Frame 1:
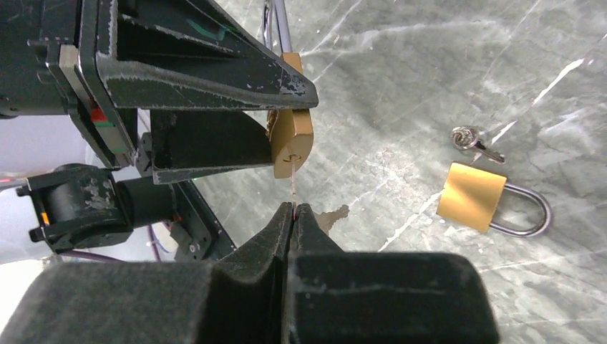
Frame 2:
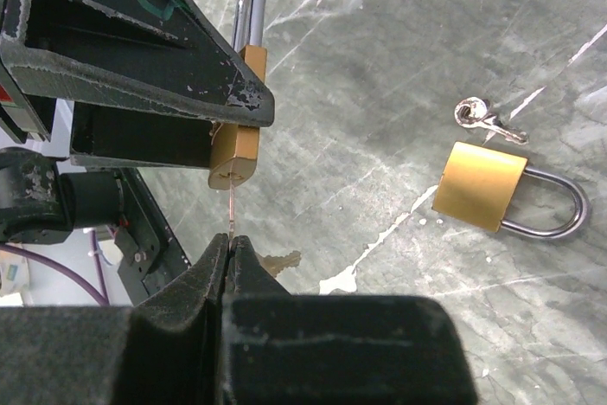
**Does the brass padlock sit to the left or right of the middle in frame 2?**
right

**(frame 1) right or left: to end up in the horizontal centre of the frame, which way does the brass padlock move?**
left

